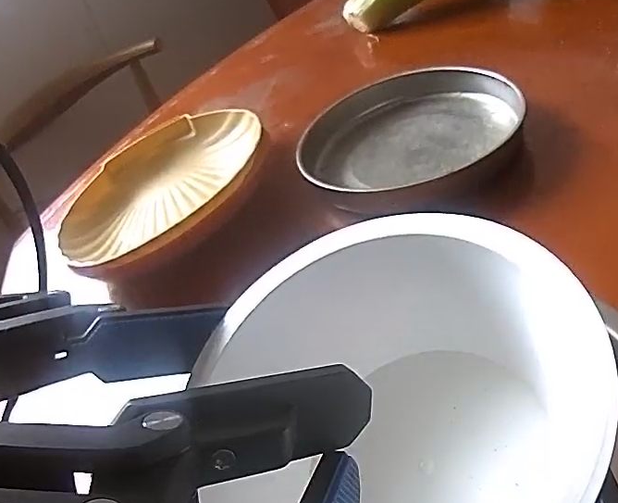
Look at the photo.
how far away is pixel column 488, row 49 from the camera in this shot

16.6 inches

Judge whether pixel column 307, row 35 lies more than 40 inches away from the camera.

no

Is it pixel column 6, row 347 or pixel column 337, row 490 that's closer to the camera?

pixel column 337, row 490

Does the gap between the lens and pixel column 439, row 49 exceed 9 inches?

yes

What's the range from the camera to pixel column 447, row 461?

5.7 inches

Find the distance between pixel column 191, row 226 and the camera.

12.1 inches

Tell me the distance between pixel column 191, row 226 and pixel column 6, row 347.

7.0 inches

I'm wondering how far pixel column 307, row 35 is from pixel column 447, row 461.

20.9 inches

